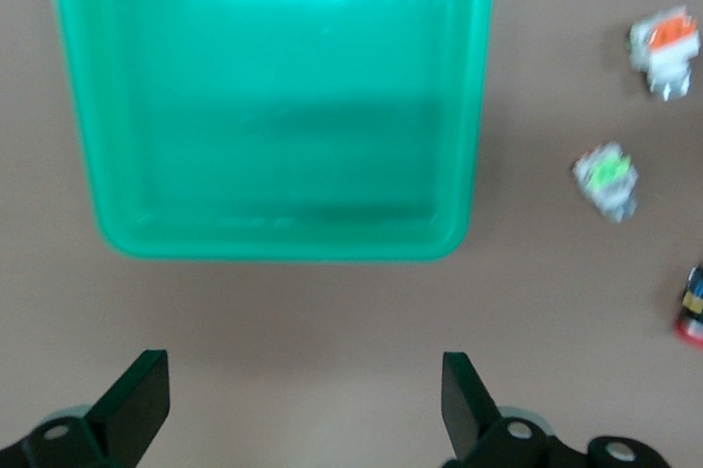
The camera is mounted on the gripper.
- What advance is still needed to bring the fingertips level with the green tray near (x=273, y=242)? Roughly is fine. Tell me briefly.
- Something like 276 mm.
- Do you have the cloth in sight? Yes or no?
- No.
